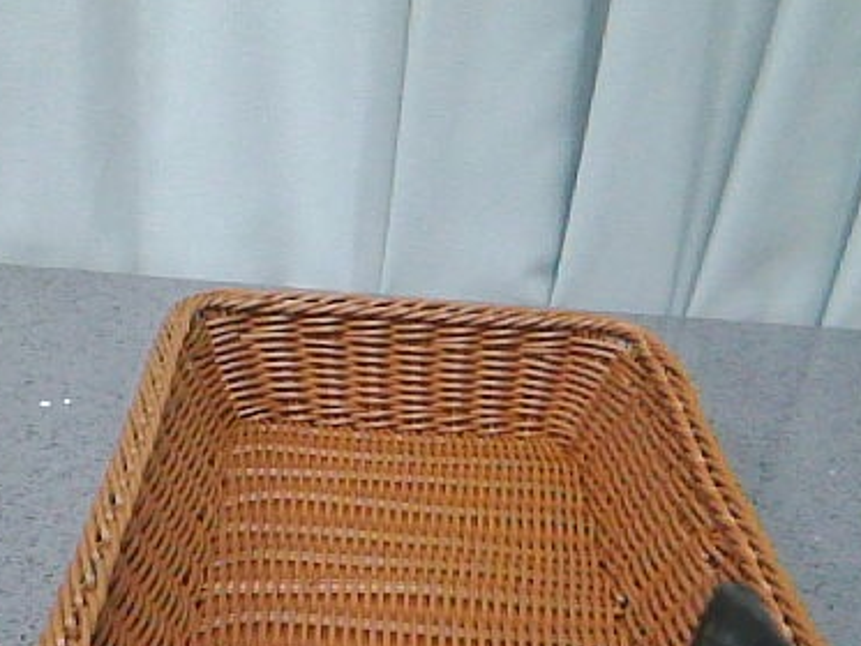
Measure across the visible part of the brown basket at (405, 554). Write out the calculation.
Real size ≈ 24.0 cm
Edges: (59, 595), (802, 611)
Apparent size = √((802 - 59)² + (611 - 595)²) = 743 px
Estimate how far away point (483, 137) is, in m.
0.694
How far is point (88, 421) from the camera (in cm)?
57.0
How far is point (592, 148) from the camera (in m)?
0.695
